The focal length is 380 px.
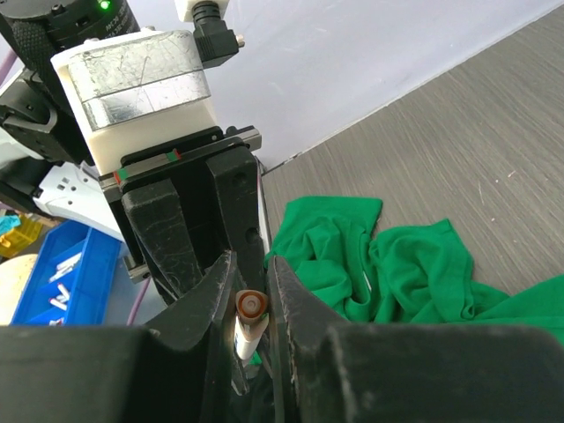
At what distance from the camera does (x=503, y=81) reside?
0.561m

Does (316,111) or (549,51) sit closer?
(549,51)

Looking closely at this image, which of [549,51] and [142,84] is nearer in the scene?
[142,84]

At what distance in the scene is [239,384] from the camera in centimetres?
19.5

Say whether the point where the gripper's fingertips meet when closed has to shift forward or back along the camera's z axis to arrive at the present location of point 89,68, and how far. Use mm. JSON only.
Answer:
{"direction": "back", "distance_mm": 38}

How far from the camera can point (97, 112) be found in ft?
0.374

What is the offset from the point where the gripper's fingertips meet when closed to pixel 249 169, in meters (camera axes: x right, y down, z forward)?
(-0.003, -0.039, 0.023)

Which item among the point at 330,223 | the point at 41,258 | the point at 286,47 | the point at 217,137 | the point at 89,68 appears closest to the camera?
the point at 89,68

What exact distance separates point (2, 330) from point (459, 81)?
0.681 meters

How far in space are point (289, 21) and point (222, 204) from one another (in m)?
0.524

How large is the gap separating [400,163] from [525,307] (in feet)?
0.884

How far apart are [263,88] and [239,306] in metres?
0.607

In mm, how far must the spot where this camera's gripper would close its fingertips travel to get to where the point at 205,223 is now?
55

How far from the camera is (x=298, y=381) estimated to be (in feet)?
0.167

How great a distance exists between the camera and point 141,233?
0.160m

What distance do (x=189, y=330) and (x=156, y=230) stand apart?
97 mm

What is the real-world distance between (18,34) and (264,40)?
1.627ft

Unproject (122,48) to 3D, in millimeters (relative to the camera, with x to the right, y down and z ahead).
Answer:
(-49, -50, 114)

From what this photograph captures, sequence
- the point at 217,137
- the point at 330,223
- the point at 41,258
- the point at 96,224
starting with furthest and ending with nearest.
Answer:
the point at 41,258 > the point at 330,223 > the point at 96,224 > the point at 217,137

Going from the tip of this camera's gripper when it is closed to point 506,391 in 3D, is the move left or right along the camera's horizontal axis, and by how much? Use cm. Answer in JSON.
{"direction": "right", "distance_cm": 3.0}

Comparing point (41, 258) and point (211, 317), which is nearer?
point (211, 317)

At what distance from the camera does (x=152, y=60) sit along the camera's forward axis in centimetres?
11.8

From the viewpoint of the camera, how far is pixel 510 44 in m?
0.597

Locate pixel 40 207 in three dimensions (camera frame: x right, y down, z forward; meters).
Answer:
(-0.294, -0.005, 0.444)

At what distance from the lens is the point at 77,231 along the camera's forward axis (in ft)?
2.953

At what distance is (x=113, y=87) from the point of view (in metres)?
0.114

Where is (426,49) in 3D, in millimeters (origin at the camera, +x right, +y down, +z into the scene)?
(246, -278, 670)
